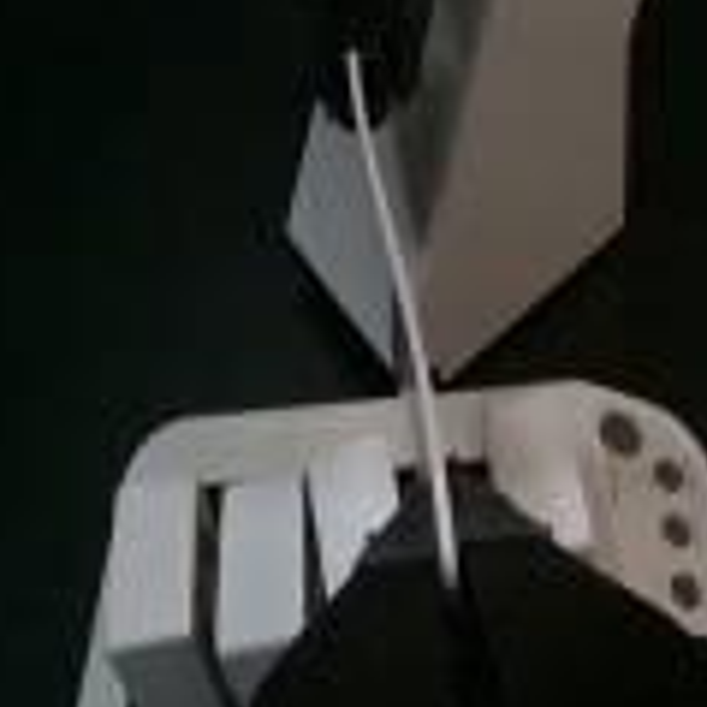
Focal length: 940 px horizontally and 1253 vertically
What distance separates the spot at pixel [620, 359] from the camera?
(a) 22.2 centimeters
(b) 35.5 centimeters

b

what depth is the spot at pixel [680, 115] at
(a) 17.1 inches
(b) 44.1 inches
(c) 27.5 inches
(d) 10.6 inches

a

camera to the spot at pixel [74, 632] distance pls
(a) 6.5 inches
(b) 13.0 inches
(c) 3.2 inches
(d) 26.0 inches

b

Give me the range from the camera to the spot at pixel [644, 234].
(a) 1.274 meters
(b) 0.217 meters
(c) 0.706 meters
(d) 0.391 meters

d

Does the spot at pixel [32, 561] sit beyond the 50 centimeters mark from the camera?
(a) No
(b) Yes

a

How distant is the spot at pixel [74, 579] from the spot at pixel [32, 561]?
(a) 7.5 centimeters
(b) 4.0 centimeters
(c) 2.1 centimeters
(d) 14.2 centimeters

c

